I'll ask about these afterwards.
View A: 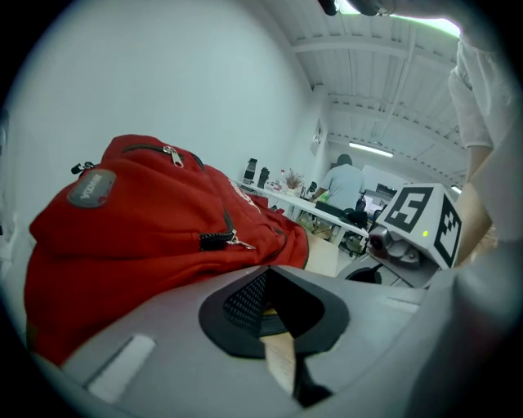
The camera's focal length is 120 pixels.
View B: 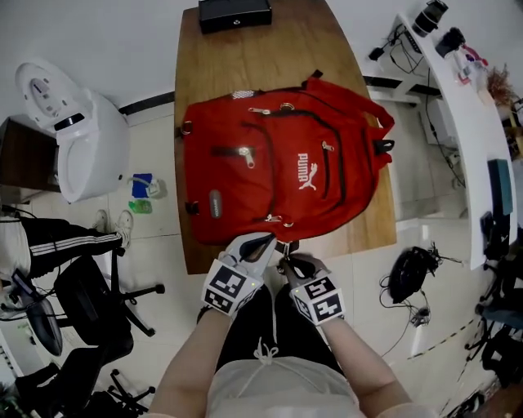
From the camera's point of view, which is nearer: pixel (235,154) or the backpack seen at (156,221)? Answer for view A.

backpack seen at (156,221)

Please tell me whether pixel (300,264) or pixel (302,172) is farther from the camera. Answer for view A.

pixel (302,172)

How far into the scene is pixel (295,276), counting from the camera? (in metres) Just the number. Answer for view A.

0.08

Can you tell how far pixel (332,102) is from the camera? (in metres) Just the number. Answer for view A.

1.94

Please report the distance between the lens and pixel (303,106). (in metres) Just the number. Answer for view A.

1.61

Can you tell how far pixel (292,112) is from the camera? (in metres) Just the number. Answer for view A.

1.47

